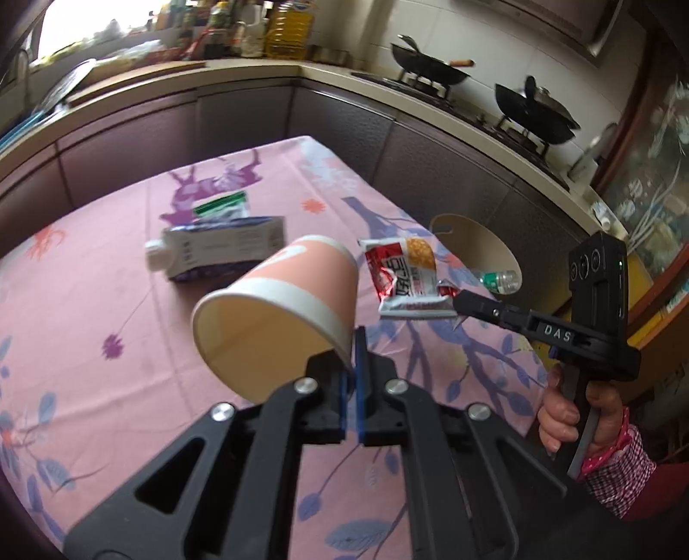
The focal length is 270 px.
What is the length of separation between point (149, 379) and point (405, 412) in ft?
0.686

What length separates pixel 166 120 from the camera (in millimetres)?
447

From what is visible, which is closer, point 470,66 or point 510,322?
point 510,322

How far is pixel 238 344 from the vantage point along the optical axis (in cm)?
11.2

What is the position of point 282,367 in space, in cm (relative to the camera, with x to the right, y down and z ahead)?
(-3.2, 4.5, 11.9)

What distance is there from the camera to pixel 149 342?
0.588ft

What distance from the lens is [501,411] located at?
226 mm

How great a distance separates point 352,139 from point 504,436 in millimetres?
845

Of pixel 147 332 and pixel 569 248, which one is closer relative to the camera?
pixel 147 332

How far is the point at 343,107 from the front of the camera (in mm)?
709

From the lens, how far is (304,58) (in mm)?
851

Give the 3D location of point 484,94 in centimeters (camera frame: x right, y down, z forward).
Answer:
(57.8, -75.9, 83.2)

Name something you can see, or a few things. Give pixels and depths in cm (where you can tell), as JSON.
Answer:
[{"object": "wrapper", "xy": [405, 275], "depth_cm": 20.3}, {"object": "pink flowered cloth", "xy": [107, 301]}, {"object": "flattened carton", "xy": [215, 254], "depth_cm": 20.5}, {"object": "green-topped packet", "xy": [224, 206], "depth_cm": 27.8}, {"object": "round cardboard bin", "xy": [473, 250], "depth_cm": 55.2}, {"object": "counter", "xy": [241, 73], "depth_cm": 53.2}]

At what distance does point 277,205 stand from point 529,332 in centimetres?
31.4

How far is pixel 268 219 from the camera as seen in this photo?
0.226 m

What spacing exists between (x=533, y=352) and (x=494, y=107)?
1050 millimetres

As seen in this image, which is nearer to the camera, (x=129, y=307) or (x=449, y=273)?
(x=129, y=307)

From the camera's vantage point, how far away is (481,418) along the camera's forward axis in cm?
6.1
